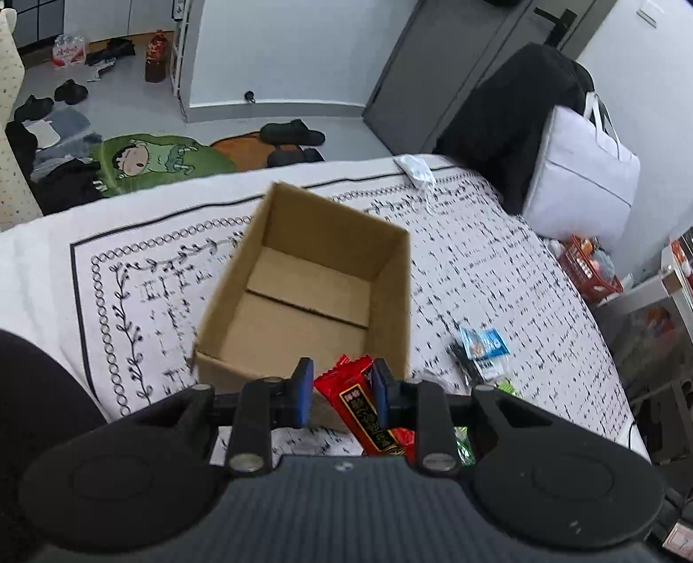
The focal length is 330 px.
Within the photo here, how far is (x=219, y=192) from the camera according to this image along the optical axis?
0.402 m

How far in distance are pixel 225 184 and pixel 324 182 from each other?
147mm

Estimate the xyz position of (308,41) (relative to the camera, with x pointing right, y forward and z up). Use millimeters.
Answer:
(-152, 1083, 989)

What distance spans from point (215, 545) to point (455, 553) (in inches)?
1.45

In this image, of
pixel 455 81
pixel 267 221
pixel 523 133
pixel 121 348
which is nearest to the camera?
pixel 121 348

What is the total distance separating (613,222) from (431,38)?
1.084m

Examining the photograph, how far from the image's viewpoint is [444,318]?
1.348 ft

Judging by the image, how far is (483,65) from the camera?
974 mm

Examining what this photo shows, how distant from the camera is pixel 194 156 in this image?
1033 mm

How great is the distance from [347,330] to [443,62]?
1301mm

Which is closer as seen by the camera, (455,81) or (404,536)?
(404,536)

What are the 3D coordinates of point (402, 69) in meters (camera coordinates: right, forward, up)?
(0.267, 1.297, 1.000)

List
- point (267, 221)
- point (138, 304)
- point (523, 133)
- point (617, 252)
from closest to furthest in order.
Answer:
point (138, 304) → point (267, 221) → point (523, 133) → point (617, 252)

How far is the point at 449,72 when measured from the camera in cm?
110.7

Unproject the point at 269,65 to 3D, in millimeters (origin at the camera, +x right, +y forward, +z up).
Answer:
(-311, 1110, 890)

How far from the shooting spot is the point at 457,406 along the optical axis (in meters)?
0.093

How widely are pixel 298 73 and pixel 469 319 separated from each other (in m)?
1.295

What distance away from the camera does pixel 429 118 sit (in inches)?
49.91

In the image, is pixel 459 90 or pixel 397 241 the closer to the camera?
pixel 397 241

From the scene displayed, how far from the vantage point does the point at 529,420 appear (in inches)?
2.98

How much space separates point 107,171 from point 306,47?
91.6 centimetres

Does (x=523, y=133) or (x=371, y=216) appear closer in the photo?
(x=371, y=216)

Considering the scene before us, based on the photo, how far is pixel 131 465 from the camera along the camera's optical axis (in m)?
0.048
